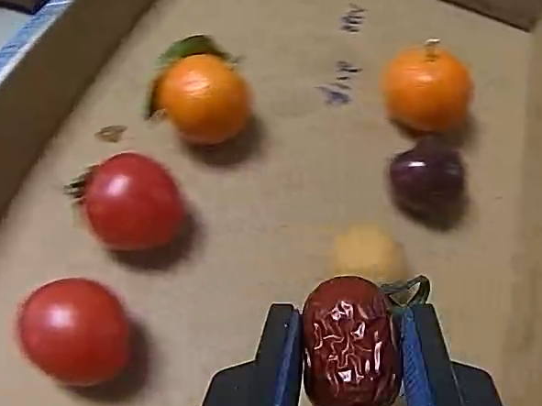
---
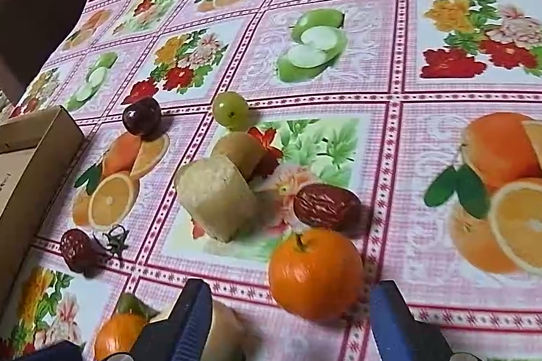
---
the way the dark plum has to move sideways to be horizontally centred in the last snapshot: right.
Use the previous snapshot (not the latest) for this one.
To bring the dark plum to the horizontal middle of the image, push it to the left.
